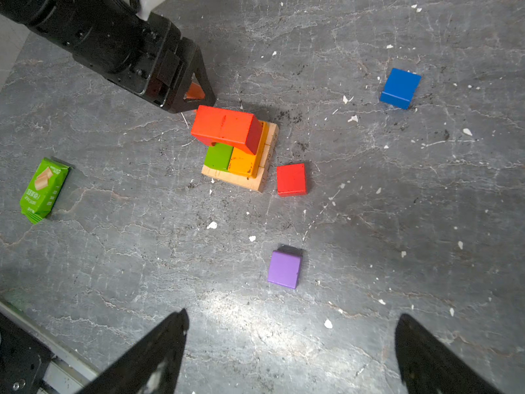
Query: Which of the image's two halves, left or right, should you print if you want the blue cube @ (x=403, y=81) in the print?
[A] left
[B] right
Result: B
Query: To slide the blue cube @ (x=403, y=81) toward the centre of the photo, which side of it should I push, right or left?
[A] left
[B] right
Result: B
Query: If the image is covered over from the top downward, is the red cube @ (x=292, y=177) hidden before the blue cube @ (x=403, y=81)?
[A] yes
[B] no
Result: B
Query: Suppose the photo is turned upside down. Does the purple cube @ (x=285, y=263) end up nearer the top than the blue cube @ (x=403, y=81)?
[A] yes
[B] no
Result: A
